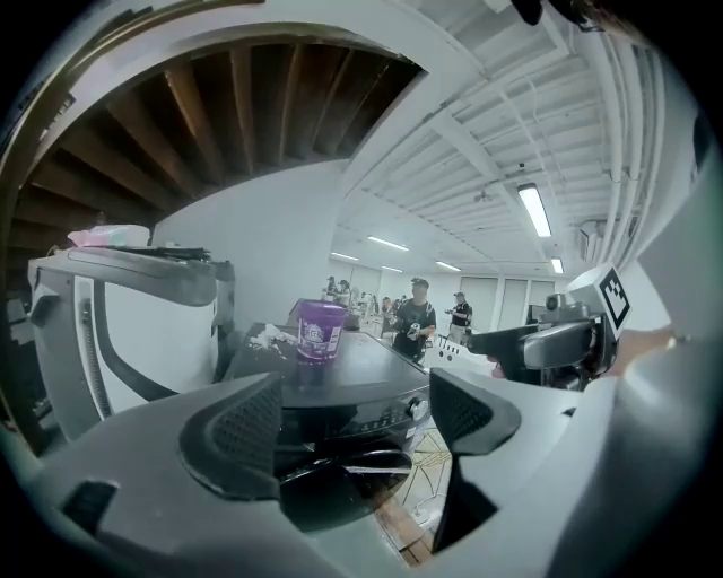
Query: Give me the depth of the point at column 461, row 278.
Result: around 566.4 cm
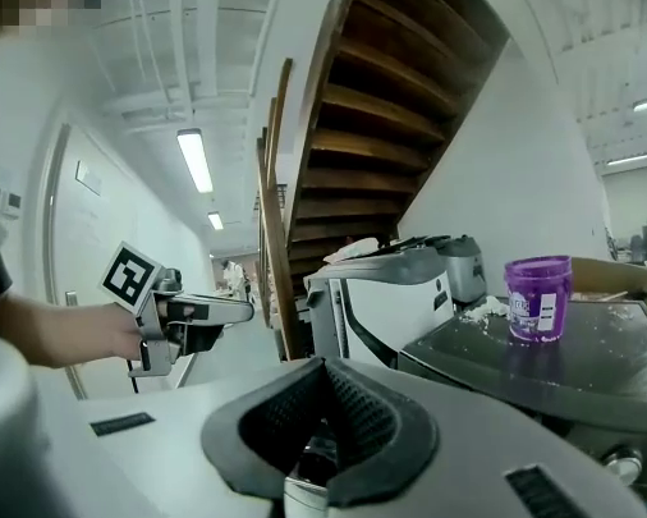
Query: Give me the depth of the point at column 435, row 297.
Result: around 69.0 cm
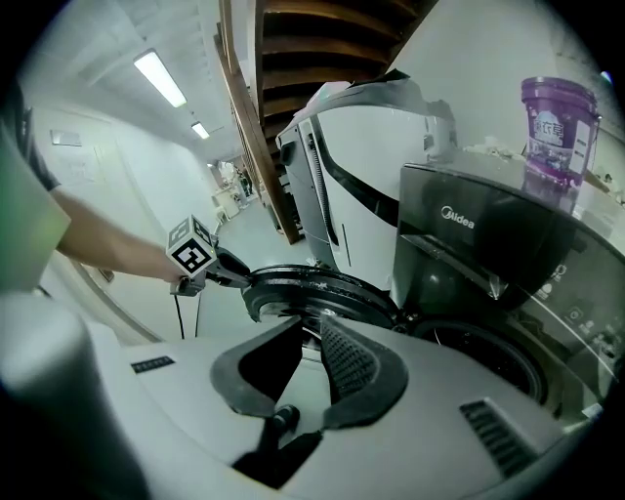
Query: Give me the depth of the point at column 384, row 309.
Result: around 27.2 cm
